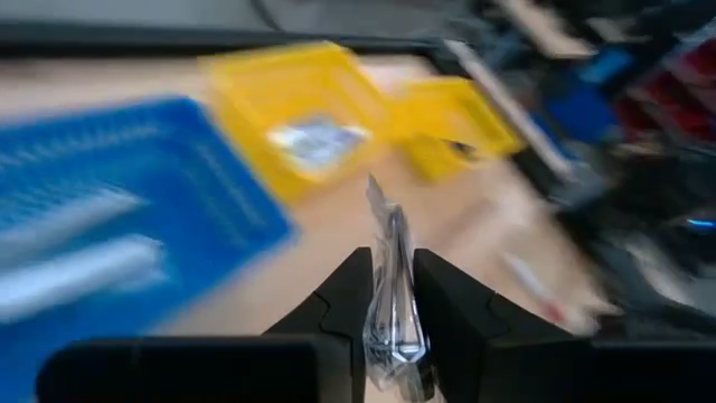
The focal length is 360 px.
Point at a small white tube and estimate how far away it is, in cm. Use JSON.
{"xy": [50, 283], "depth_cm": 17.6}
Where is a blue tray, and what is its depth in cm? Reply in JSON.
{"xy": [145, 149], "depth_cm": 22.6}
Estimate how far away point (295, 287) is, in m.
0.254
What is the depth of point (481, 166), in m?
0.485
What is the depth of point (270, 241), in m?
0.206
